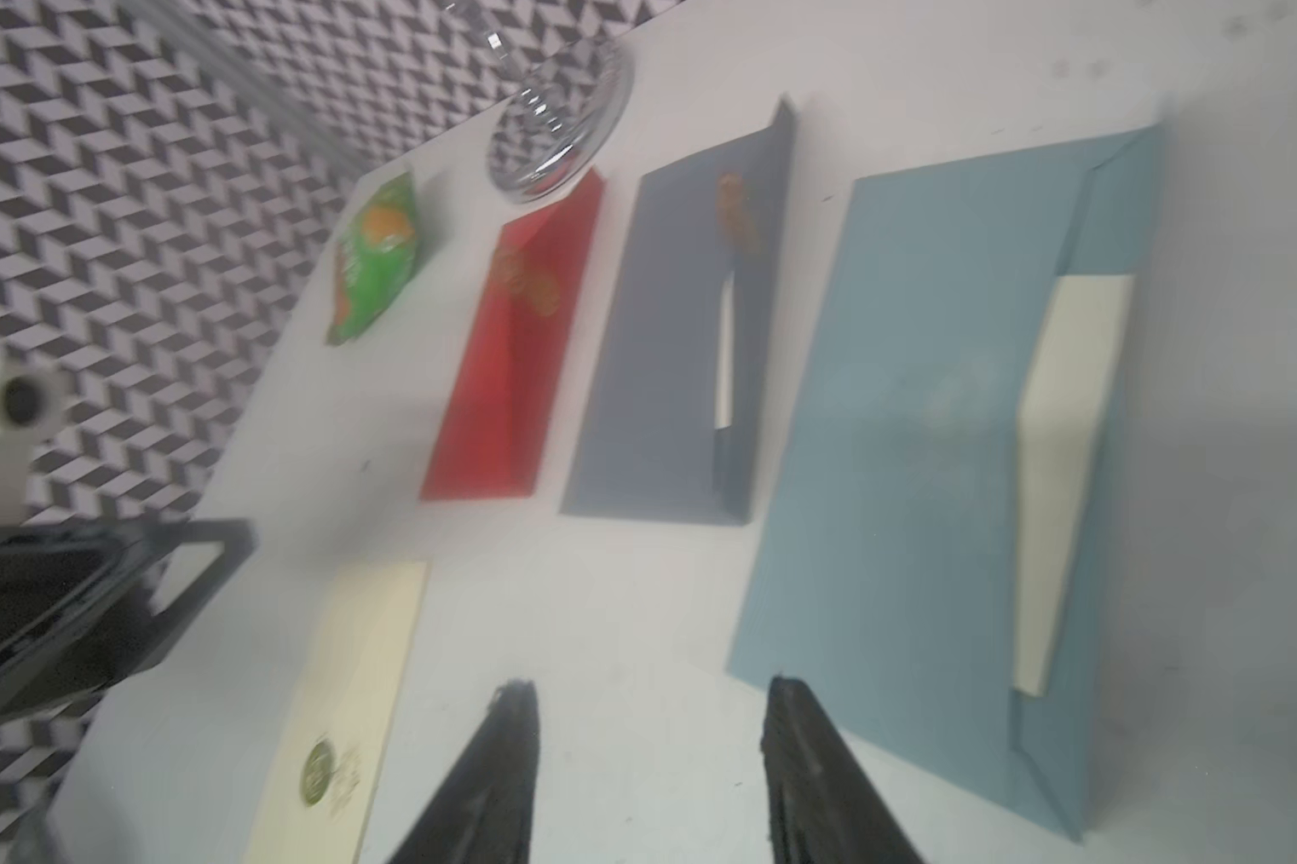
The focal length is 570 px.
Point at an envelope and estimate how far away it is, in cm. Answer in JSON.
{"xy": [922, 599], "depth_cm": 18.6}
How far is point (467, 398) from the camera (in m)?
0.392
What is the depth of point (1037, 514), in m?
0.177
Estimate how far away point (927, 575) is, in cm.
18.8
